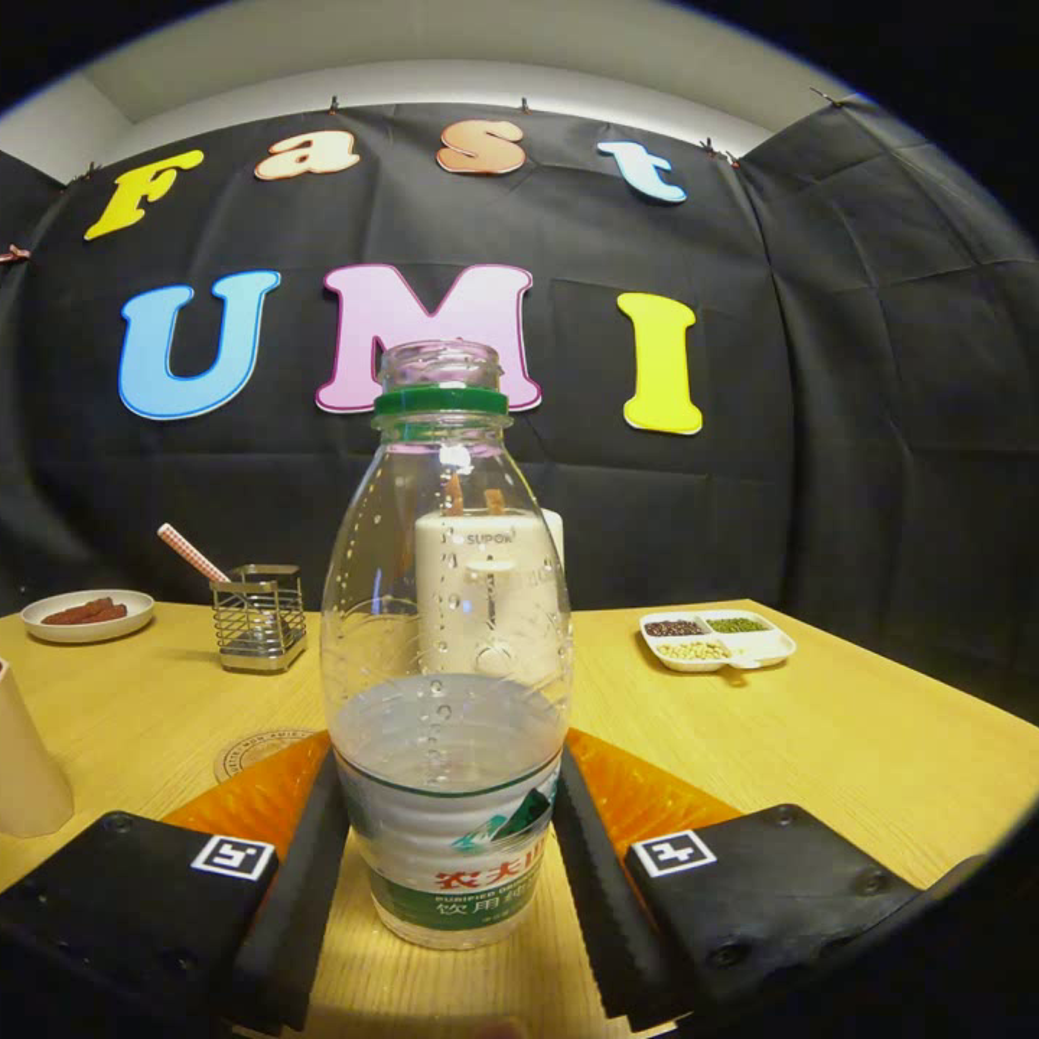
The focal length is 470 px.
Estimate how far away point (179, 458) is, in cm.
67.7
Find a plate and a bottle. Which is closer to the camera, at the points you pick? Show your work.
Plate: at (58, 632), depth: about 41.0 cm
Bottle: at (449, 637), depth: about 9.9 cm
Depths: 9.9 < 41.0
Answer: bottle
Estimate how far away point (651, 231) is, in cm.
65.9
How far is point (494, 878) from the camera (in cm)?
10.2
